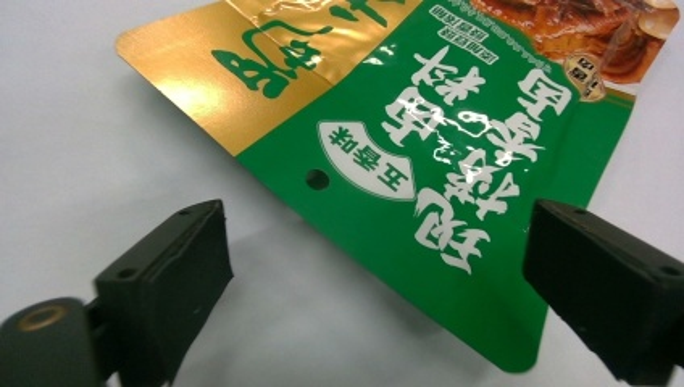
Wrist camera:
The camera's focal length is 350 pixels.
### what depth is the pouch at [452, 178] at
13.4 cm

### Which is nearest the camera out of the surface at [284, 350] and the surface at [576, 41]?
The surface at [284, 350]

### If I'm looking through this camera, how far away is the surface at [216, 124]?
12.5 cm

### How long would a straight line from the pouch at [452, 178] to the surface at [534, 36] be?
9.3 cm

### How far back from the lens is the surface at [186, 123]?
12.9 cm

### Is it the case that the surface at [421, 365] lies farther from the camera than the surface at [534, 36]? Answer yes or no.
No

